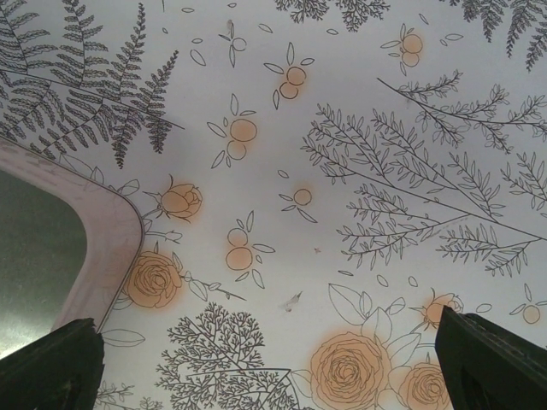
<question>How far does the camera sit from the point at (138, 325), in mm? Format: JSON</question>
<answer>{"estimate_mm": 172}</answer>
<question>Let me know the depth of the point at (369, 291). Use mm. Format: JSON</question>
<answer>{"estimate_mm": 180}</answer>
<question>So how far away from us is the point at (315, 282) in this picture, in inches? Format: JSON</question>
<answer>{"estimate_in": 7.0}</answer>
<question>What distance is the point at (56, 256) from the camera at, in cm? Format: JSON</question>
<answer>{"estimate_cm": 16.6}</answer>
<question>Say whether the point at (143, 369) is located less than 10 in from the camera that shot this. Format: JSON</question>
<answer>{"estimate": true}</answer>
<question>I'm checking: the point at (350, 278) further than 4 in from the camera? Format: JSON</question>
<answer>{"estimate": true}</answer>
